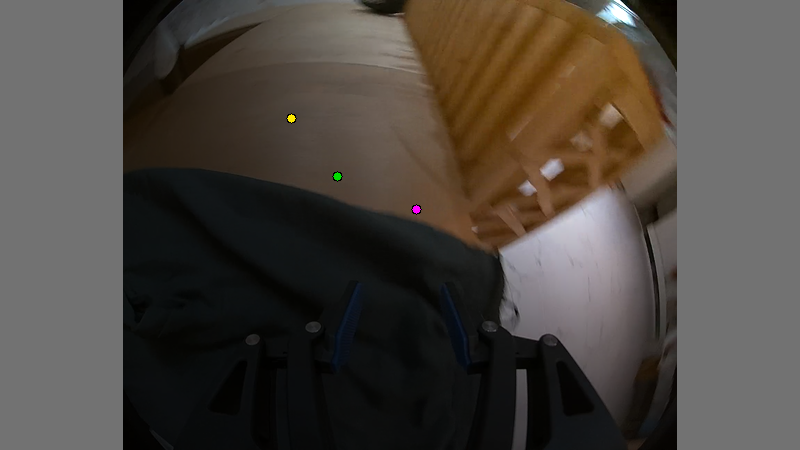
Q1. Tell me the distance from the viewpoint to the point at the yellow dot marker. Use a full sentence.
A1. The z-distance from the camera to the point at the yellow dot marker is 10.3 in.

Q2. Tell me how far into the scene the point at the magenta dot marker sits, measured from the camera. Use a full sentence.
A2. The distance between the lens and the point at the magenta dot marker is 10.2 in.

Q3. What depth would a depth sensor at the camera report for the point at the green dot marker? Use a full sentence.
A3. In this image, the depth of the point at the green dot marker is roughly 9.7 in.

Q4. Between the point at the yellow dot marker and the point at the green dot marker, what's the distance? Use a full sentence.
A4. Measured in 3D, the distance from the point at the yellow dot marker to the point at the green dot marker is 5.5 in.

